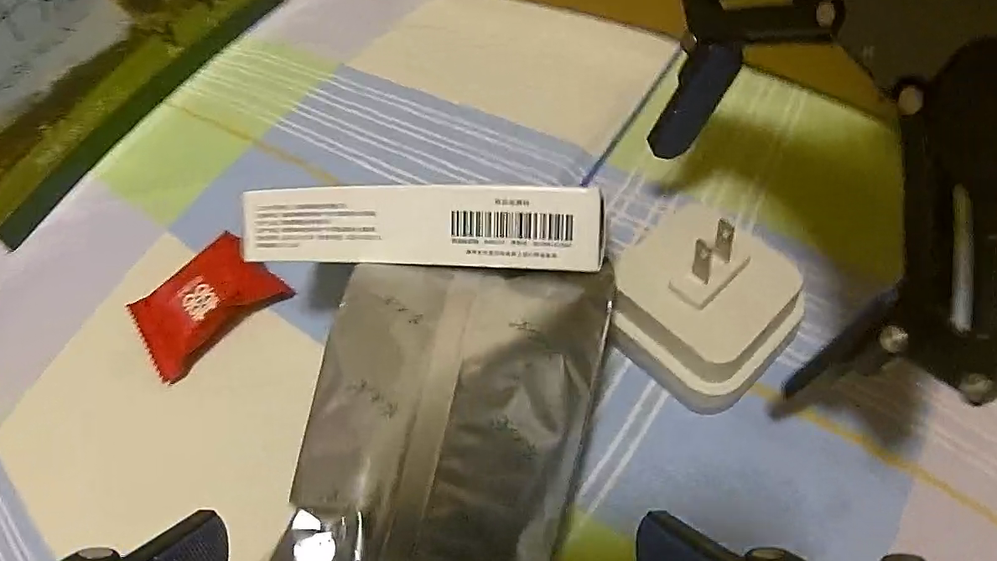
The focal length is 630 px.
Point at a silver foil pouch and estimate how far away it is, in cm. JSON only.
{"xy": [454, 436], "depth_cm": 16.4}
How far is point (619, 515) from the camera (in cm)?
19.2
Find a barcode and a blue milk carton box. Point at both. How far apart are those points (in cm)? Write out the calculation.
Barcode: pixel (512, 225), depth ≈ 18.4 cm
Blue milk carton box: pixel (52, 16), depth ≈ 27.0 cm
Offset across the image ≈ 29.4 cm
Depth offset = 27.0 − 18.4 = 8.6 cm
Straight-line distance = √(offset across the image² + depth offset²) = √(29.4² + 8.6²) = 30.6 cm
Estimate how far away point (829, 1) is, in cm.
11.9
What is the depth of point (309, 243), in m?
0.201
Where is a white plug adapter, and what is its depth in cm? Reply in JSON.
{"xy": [710, 318], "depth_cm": 19.1}
